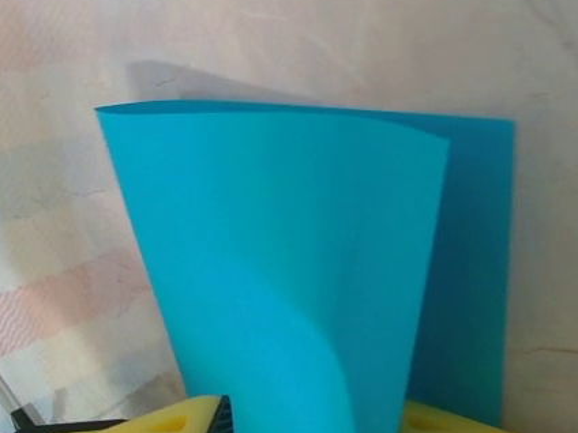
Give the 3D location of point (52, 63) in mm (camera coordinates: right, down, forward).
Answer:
(-75, -48, 168)

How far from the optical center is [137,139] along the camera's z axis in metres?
0.112

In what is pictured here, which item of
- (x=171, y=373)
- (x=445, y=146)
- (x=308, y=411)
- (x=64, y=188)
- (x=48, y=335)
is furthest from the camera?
(x=48, y=335)

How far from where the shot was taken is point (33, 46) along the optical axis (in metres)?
0.176

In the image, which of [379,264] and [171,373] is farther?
[171,373]

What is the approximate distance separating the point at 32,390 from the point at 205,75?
15.03 inches

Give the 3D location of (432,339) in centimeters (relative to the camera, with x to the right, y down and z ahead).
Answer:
(2.3, 2.0, 8.5)

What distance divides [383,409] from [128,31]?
101mm

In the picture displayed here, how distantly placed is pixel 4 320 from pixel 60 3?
31.7cm

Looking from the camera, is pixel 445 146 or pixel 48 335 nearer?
pixel 445 146

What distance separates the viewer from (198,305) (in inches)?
4.74

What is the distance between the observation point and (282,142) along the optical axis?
0.268ft

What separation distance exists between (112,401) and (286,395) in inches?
6.88

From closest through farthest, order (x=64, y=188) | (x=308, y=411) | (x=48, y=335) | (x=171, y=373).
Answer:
1. (x=308, y=411)
2. (x=171, y=373)
3. (x=64, y=188)
4. (x=48, y=335)

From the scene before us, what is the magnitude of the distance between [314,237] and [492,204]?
0.026 meters

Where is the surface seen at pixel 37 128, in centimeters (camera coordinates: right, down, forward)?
(-9.4, -3.3, 19.9)

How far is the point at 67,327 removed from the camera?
261mm

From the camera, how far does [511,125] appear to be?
0.213ft

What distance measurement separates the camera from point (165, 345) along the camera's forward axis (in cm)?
17.2

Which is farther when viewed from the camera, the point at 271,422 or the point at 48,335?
the point at 48,335

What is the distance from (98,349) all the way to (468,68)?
21.1 centimetres

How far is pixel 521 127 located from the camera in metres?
0.064

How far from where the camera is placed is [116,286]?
18.9 cm
